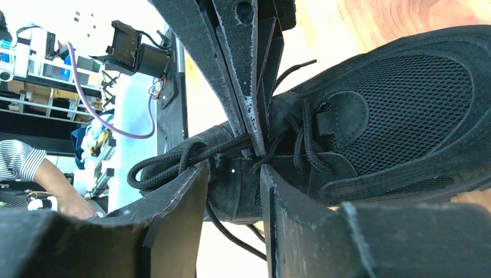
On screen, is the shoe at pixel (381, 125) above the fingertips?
Yes.
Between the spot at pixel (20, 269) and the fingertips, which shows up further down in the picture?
The spot at pixel (20, 269).
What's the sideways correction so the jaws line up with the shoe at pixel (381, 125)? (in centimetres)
Right: 7.0 centimetres.
